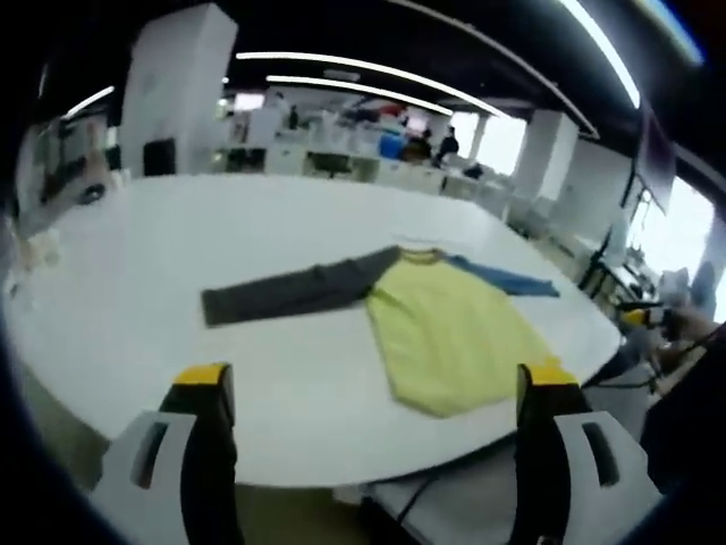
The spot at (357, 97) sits 5.36 meters from the camera.
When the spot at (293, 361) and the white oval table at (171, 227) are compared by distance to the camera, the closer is the spot at (293, 361).
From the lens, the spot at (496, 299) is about 0.52 meters away.
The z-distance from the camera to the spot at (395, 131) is 5.57 meters.
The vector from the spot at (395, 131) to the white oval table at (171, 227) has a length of 6.21 meters.
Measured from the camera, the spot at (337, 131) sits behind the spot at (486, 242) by 1.32 meters.
